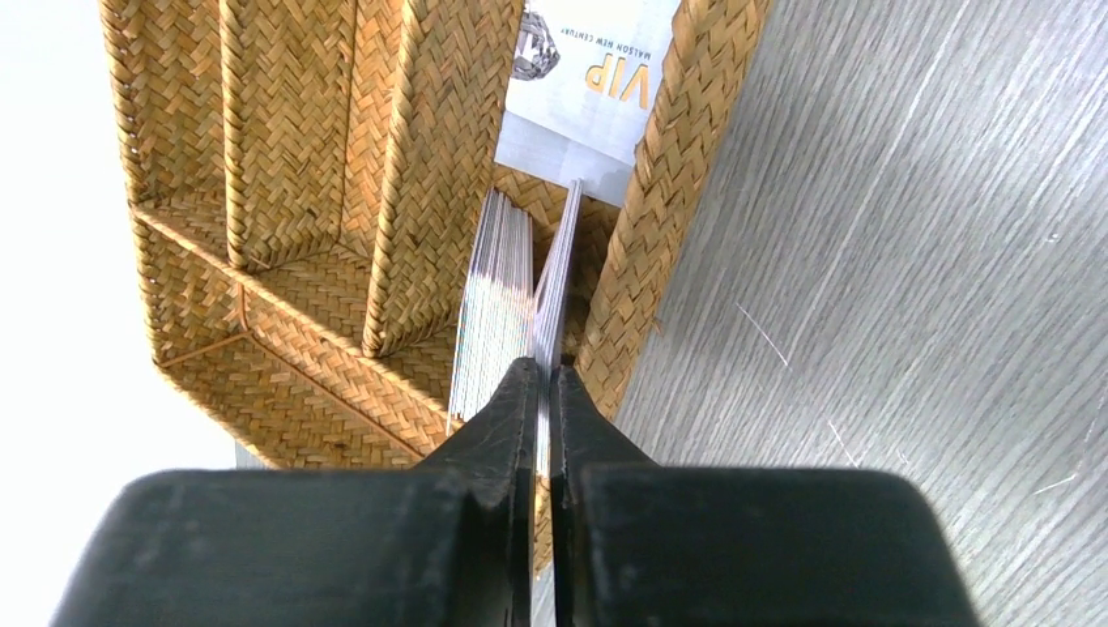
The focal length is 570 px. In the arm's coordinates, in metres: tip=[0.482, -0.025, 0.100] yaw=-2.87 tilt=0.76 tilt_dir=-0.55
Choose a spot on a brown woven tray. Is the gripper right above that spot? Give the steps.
Brown woven tray: pixel (310, 111)
Spot straight below the gripper: (601, 342)
Gap right in the image: about -0.155 m
Gap up in the image: about 0.066 m
Image right, in the arm's axes = (cos(yaw), sin(yaw)) = (cos(-2.87), sin(-2.87)) = (-0.963, -0.268)
Image up, in the arm's axes = (-sin(yaw), cos(yaw)) = (0.268, -0.963)
Move = gap right * image right + gap up * image up = -0.155 * (-0.963, -0.268) + 0.066 * (0.268, -0.963) = (0.167, -0.022) m
New position = tip + move = (0.482, -0.025) + (0.167, -0.022) = (0.649, -0.047) m
Distance to move = sqrt(0.167^2 + (-0.022)^2) = 0.168 m
Lined up (within 0.02 m)? 0.168 >= 0.02, so no
